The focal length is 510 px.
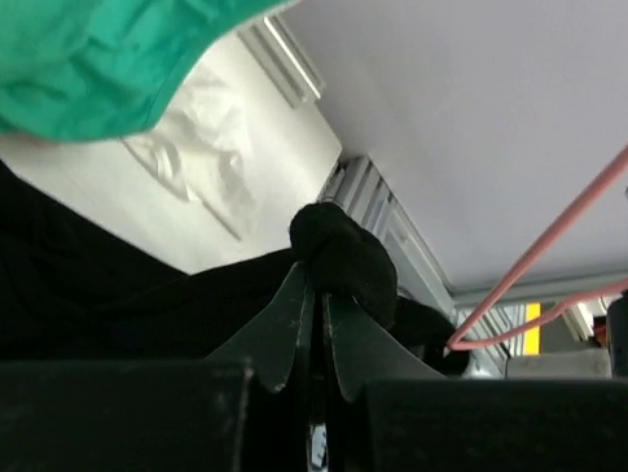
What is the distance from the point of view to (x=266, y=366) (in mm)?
78

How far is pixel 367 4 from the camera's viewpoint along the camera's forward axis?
540mm

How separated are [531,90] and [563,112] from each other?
4.6 cm

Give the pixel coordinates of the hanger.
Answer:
(591, 200)

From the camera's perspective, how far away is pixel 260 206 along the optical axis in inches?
20.42

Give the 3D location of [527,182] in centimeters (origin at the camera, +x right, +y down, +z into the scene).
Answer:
(27.5, -6.9, 64.6)

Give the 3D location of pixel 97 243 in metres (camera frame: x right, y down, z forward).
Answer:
(-0.155, 0.005, 0.361)

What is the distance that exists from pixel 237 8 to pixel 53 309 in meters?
0.220

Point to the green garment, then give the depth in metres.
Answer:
(87, 14), 0.299 metres

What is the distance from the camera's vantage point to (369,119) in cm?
65.1

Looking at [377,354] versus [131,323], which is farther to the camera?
[131,323]

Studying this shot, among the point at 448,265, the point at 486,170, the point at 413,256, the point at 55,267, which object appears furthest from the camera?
the point at 448,265

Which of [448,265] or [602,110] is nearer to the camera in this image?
[602,110]

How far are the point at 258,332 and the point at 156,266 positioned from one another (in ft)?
1.084

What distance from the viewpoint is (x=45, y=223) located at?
0.327 metres

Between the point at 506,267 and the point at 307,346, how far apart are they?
0.756 metres

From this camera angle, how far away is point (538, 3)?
0.485 m

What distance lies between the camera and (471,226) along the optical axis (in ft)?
2.418

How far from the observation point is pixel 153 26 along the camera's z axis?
32.0 cm
